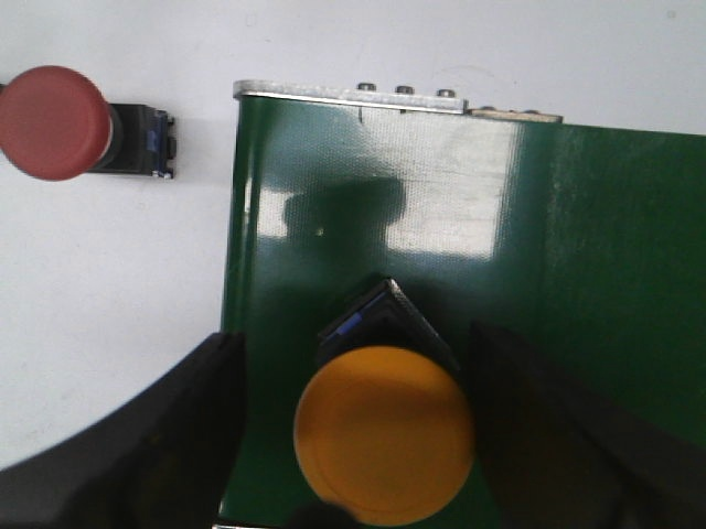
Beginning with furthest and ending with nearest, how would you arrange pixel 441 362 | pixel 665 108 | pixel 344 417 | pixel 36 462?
pixel 665 108 → pixel 441 362 → pixel 344 417 → pixel 36 462

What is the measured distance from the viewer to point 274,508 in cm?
19.2

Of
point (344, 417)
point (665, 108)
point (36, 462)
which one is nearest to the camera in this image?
point (36, 462)

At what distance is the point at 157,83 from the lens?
10.03 inches

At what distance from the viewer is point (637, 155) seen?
0.606 feet

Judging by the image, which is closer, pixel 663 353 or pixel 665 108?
pixel 663 353

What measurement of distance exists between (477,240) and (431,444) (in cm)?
9.1

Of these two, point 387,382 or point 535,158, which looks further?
point 535,158

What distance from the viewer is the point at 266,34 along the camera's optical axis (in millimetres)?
254

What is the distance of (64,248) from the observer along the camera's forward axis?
0.849ft

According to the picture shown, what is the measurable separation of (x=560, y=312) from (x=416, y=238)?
56 mm

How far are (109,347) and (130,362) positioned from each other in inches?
0.48

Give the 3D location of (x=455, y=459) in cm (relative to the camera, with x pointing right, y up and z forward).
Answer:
(2.1, -4.5, 11.1)

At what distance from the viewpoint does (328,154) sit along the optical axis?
7.34 inches

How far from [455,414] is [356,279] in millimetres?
82

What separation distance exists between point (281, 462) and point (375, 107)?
12.8 cm

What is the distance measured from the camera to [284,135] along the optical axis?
0.186 metres

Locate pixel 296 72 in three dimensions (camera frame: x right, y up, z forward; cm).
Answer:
(-2.7, 7.9, 25.4)

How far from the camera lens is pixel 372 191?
187 mm

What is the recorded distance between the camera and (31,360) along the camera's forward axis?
0.261 meters

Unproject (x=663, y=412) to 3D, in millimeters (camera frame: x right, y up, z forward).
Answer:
(107, -60, 188)

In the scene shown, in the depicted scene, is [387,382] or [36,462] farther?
[387,382]

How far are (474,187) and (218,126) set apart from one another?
131mm
